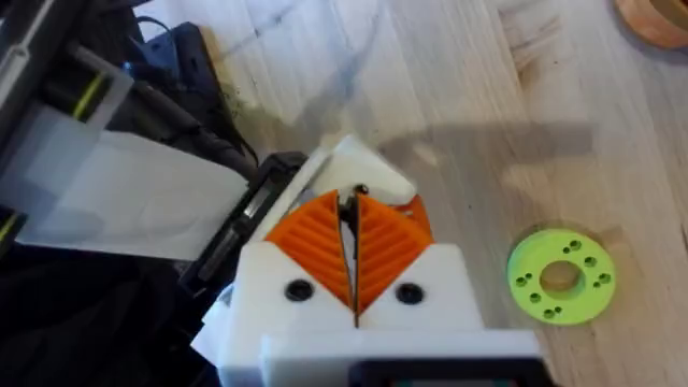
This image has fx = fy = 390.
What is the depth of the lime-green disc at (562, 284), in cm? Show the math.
Physical size ≈ 8.9 cm
Edges: (562, 229), (562, 324)
Size in the image = 324 - 229 = 95 px
Depth = focal length * physical size / size in the image = 390 * 8.9 / 95 = 36.5 cm
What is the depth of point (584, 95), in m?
0.35
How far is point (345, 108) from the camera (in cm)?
40.3
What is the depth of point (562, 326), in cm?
38.0
